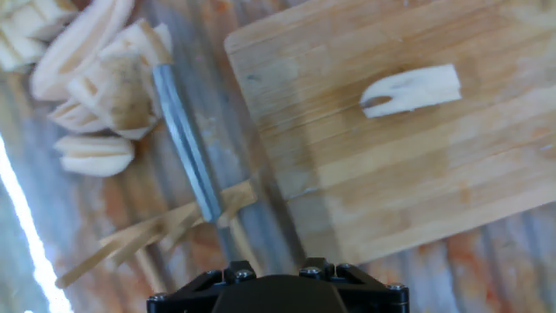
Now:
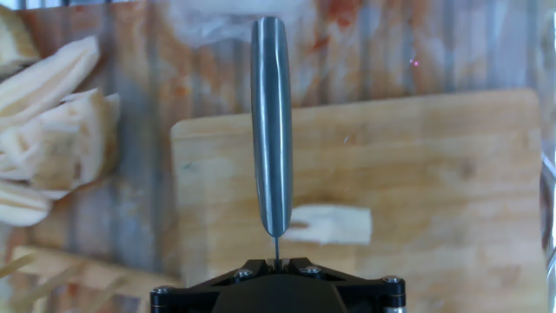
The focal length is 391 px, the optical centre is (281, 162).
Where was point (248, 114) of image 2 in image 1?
[296, 6]
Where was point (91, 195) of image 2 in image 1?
[166, 133]
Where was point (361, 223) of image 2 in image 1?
[447, 79]
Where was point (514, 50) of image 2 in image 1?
out of view
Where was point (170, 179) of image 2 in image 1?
[236, 98]
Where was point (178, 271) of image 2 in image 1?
[268, 186]
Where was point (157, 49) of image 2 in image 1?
out of view
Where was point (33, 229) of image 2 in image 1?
[121, 181]
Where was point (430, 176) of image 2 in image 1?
[506, 17]
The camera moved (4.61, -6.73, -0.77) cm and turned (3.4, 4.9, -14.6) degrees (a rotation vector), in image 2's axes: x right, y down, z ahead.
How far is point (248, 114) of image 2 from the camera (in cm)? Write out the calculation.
In image 1: (296, 6)
Lens distortion: small
Without the rotation = (296, 6) rotated by (-3.4, -4.9, 14.6) degrees = (298, 37)
Shift in y = 37 − 114 = -77 px
Pixels from centre = 37 − 162 = -125 px
Depth = (focal length × move down − pixels from centre × move ahead) / shift = (391 × (-6.73) − (-125) × (-0.77)) / (-77) = (-2631.43 − 96.25) / (-77) = -2727.68 / (-77) = 35.4 cm
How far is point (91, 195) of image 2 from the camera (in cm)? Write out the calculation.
In image 1: (166, 133)
Lens distortion: small
Without the rotation = (166, 133) rotated by (-3.4, -4.9, 14.6) degrees = (138, 123)
Shift in y = 123 − 195 = -72 px
Pixels from centre = 123 − 162 = -39 px
Depth = (focal length × move down − pixels from centre × move ahead) / shift = (391 × (-6.73) − (-39) × (-0.77)) / (-72) = (-2631.43 − 30.03) / (-72) = -2661.46 / (-72) = 37.0 cm
